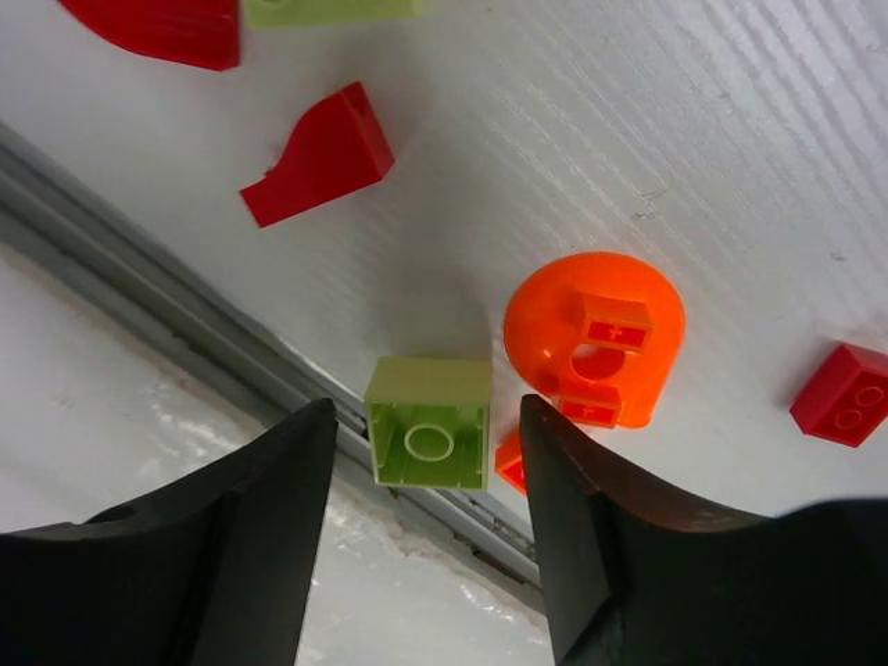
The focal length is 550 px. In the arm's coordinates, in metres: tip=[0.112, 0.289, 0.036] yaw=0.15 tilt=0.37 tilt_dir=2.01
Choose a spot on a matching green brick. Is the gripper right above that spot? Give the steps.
Matching green brick: at (426, 403)
Going straight down, the gripper lands at: (427, 407)
Gap right in the image ~ 0.001 m
Gap up in the image ~ 0.008 m
Image right, in the arm's axes = (cos(yaw), sin(yaw)) = (cos(0.15), sin(0.15)) = (0.989, 0.149)
Image up, in the arm's axes = (-sin(yaw), cos(yaw)) = (-0.149, 0.989)
Move = gap right * image right + gap up * image up = 0.001 * (0.989, 0.149) + 0.008 * (-0.149, 0.989) = (0.000, 0.008) m
Target = tip + move = (0.112, 0.289) + (0.000, 0.008) = (0.112, 0.297) m
Length of the move = sqrt(0.000**2 + 0.008**2) = 0.008 m
Lined up (within 0.02 m)? 0.008 < 0.02, so yes
